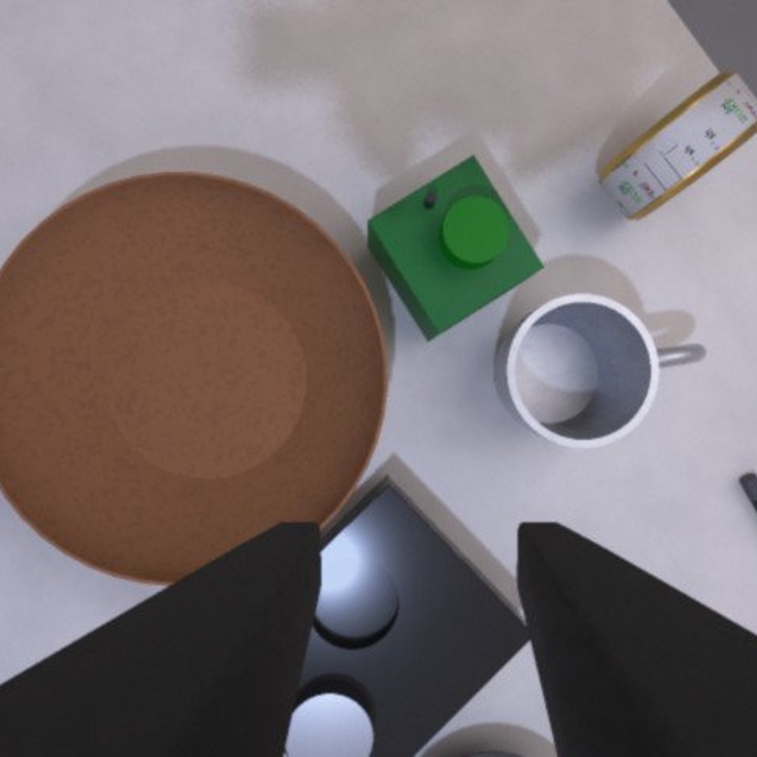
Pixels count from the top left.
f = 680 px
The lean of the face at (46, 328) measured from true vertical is 41°.
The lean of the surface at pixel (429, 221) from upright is 90°.
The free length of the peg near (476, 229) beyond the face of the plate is 0.02 m.
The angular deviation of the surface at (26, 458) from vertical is 33°.
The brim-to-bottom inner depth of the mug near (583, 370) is 0.06 m.
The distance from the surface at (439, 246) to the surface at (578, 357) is 0.12 m.
